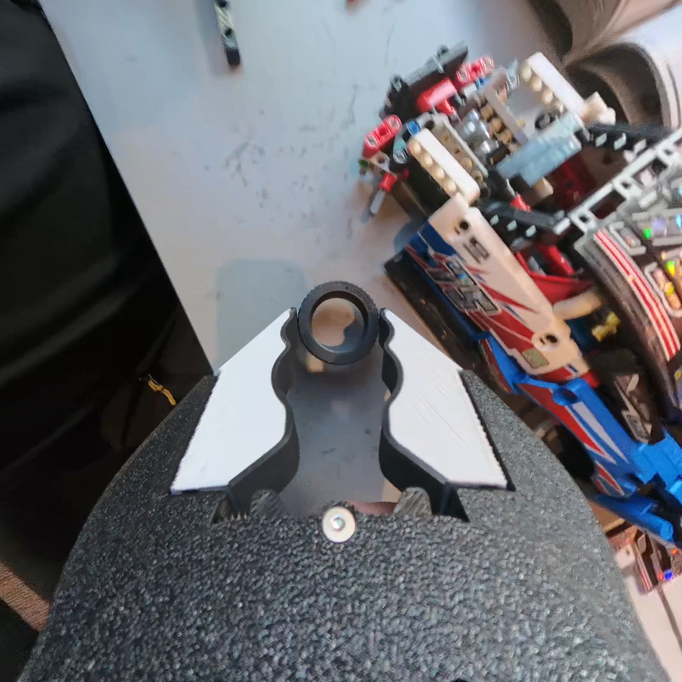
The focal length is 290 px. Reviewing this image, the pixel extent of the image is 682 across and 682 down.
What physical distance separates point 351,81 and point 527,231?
14.4 centimetres

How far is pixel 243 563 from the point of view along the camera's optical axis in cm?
4.7

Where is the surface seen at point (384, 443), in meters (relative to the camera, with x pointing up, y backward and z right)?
(-0.027, -0.075, 0.011)

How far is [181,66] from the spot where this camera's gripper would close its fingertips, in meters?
0.169

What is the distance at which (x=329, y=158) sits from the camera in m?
0.171

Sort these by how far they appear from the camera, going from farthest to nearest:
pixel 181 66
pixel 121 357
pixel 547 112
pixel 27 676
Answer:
pixel 121 357, pixel 181 66, pixel 547 112, pixel 27 676

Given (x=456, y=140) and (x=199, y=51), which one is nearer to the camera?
(x=456, y=140)

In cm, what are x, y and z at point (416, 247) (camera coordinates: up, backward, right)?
(5.0, -15.1, 4.0)

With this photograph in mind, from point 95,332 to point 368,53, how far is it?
23.4 centimetres

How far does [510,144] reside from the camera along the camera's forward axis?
0.484ft

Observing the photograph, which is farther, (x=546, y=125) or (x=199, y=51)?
(x=199, y=51)

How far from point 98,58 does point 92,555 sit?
0.240m

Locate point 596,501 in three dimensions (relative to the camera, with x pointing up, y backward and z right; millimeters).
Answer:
(-87, -155, 139)

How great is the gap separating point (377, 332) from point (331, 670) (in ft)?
0.393

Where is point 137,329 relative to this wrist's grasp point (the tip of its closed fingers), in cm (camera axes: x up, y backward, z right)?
(-0.6, -4.3, -13.9)

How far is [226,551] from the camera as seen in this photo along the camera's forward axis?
0.048 m

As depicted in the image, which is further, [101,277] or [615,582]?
[101,277]

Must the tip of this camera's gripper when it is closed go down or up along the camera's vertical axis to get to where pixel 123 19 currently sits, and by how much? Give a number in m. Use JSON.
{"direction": "up", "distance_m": 0.167}

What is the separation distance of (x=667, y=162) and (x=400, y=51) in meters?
0.157

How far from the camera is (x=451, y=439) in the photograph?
0.072 metres

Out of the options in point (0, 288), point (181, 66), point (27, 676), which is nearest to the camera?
point (27, 676)

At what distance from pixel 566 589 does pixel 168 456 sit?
8.1 centimetres

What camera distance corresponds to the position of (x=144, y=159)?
159mm

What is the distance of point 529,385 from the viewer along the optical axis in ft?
0.453

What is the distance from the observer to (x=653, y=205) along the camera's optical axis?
113 mm

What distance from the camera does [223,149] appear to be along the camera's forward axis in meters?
0.164

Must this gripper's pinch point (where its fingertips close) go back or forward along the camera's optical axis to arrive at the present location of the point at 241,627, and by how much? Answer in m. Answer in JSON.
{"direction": "back", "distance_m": 0.112}
